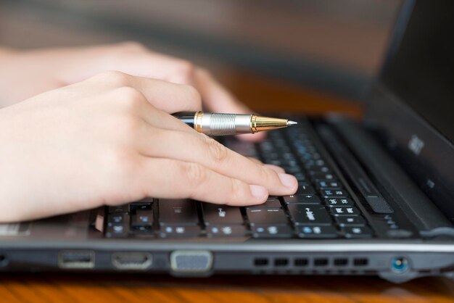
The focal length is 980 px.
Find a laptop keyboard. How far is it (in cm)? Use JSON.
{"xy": [261, 220], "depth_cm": 40.1}
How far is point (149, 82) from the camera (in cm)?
43.6
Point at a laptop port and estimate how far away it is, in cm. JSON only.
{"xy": [191, 261], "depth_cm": 38.1}
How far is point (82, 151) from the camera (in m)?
0.389
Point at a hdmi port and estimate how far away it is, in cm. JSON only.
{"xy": [131, 260], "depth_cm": 38.0}
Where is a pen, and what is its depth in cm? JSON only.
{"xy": [230, 123], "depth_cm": 44.0}
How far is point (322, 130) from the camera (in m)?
0.557
